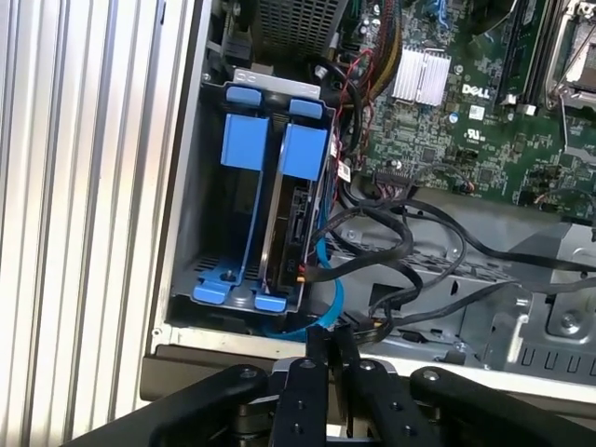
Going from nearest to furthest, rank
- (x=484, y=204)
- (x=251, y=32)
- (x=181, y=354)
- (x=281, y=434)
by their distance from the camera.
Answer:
(x=281, y=434) < (x=181, y=354) < (x=251, y=32) < (x=484, y=204)

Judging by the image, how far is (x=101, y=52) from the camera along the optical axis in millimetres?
314

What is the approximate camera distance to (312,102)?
7.31 inches

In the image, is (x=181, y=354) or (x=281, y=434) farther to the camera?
(x=181, y=354)

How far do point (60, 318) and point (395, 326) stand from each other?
0.973ft

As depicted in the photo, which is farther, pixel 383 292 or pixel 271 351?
pixel 383 292

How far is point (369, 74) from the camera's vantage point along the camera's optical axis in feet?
0.849

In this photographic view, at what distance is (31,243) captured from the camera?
325 millimetres

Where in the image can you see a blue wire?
[335,284]

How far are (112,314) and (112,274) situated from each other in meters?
0.038

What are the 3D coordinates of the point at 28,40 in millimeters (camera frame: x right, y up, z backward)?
(-226, 158, -306)

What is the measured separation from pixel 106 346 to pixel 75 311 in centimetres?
4.3

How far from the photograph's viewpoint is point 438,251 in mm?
359

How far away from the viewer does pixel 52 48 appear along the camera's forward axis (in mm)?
309

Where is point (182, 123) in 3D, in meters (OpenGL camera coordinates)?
(-0.054, 0.050, -0.173)

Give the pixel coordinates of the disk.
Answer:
(290, 209)

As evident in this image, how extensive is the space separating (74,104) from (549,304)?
0.420 meters

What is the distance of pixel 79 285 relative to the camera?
0.333 meters

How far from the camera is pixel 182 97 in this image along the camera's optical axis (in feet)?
0.567
